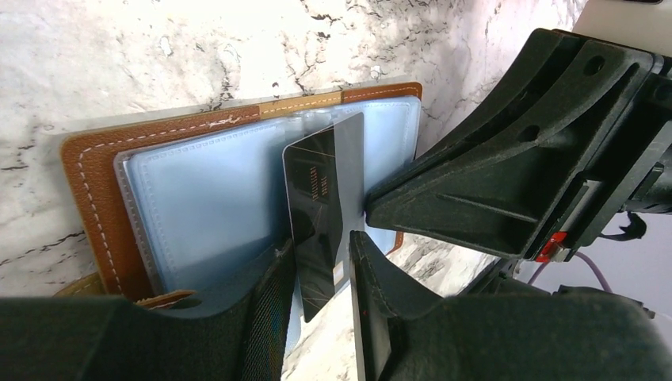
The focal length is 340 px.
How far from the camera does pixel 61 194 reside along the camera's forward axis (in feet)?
0.289

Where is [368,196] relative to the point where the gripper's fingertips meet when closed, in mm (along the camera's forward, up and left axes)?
(24, 18, -22)

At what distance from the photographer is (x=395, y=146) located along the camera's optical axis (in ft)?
0.581

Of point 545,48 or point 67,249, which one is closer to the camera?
point 67,249

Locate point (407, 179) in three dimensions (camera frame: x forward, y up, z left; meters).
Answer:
(0.171, 0.008, -0.034)

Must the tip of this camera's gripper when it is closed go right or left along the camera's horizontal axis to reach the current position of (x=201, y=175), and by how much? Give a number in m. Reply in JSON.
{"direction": "left", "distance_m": 0.035}

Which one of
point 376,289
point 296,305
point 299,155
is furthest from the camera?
point 296,305

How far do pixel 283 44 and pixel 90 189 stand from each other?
79 mm

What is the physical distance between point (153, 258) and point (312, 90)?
0.282 feet

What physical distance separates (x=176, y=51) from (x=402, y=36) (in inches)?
4.66

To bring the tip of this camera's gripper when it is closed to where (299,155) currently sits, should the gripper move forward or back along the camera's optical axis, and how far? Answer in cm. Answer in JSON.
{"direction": "back", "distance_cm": 2.4}

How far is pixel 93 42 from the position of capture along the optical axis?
0.279 ft

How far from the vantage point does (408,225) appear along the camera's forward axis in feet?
0.562

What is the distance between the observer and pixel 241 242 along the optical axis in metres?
0.122

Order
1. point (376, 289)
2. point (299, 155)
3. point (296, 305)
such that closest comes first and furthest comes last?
point (376, 289), point (299, 155), point (296, 305)

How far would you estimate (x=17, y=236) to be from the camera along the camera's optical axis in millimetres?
84

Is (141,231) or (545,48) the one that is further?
(545,48)

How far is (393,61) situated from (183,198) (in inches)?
4.96

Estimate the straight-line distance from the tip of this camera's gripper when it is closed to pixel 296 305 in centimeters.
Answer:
3.4

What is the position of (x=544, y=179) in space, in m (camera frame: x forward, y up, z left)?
(0.158, 0.007, -0.095)

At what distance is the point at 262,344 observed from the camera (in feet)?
0.266

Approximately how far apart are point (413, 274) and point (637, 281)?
55.0 cm

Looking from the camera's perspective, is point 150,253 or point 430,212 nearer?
point 150,253

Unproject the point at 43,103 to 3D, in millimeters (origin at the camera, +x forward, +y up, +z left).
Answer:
(81, 22, 70)

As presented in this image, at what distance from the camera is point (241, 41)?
0.113m

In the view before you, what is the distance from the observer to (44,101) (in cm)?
8.1

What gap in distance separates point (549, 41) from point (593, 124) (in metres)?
0.045
